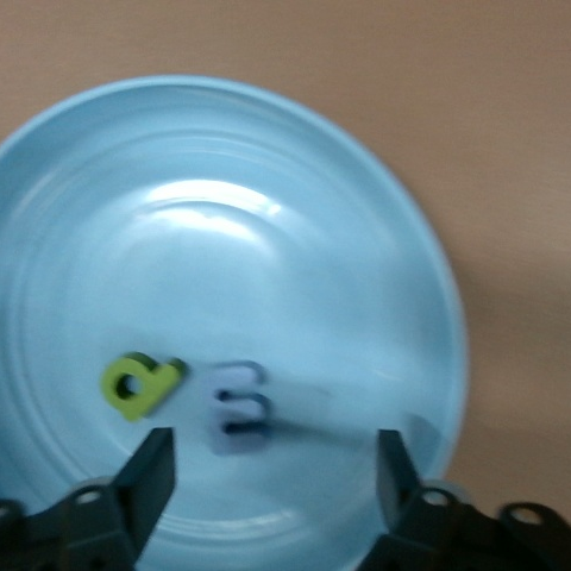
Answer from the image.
From the camera's view, does putting your hand on the left side of the yellow-green letter seen at (139, 384) and pushing move the yellow-green letter seen at (139, 384) toward the blurred pale blue letter seen at (239, 411)?
A. no B. yes
B.
For a person facing the camera, which one is on their left, the blurred pale blue letter seen at (239, 411) or the yellow-green letter seen at (139, 384)?
A. the yellow-green letter B. the blurred pale blue letter
B.
